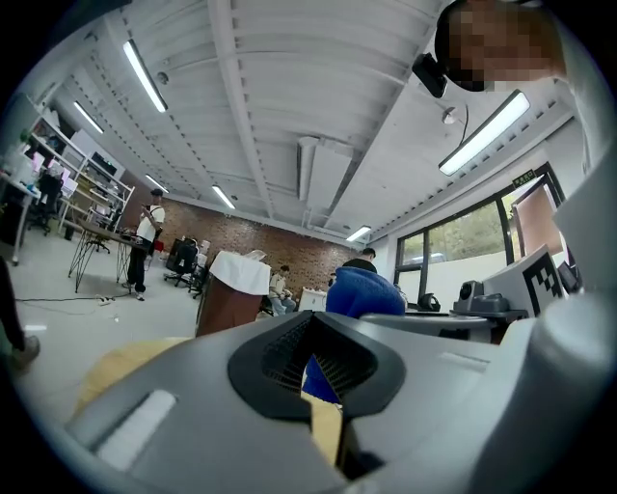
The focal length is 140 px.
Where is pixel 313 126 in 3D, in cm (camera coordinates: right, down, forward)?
(4.7, -154.8, 165.2)

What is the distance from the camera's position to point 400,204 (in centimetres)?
265.1

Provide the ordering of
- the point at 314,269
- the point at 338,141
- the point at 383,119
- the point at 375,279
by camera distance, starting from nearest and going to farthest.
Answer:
the point at 375,279 < the point at 383,119 < the point at 338,141 < the point at 314,269

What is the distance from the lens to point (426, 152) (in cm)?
146.7

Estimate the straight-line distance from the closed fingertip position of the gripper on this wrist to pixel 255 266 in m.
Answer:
1.001

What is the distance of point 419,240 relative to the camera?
2.801m

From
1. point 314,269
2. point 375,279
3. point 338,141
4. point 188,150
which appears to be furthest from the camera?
point 314,269

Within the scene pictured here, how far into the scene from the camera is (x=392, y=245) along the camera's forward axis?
3.486 m

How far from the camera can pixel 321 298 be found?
3.842 metres

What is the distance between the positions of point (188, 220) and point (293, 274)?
13.723 feet

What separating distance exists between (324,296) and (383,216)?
259.1 centimetres

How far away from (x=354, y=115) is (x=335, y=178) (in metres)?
0.925

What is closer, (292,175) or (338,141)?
(338,141)

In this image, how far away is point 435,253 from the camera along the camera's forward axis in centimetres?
233.1

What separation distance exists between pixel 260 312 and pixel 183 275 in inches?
85.90

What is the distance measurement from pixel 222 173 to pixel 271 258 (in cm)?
271.6

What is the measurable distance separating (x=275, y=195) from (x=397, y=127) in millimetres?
3041

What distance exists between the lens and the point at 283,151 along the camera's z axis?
2.216 m

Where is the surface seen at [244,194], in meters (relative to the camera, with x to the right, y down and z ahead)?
(-1.926, -1.406, 3.939)

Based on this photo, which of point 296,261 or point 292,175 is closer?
point 292,175

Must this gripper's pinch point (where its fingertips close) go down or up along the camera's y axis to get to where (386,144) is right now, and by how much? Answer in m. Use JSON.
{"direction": "up", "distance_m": 1.368}

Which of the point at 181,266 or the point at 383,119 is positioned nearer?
the point at 383,119

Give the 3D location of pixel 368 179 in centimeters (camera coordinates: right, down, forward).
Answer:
(102.0, -109.2, 233.3)

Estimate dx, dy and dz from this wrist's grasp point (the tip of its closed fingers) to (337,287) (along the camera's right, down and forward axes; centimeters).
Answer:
(1.9, -1.1, 2.5)

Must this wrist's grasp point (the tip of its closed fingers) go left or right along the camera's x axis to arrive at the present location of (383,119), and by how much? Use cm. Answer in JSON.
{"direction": "right", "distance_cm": 81.2}

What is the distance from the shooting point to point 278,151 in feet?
7.333

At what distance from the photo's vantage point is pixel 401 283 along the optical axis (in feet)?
9.864
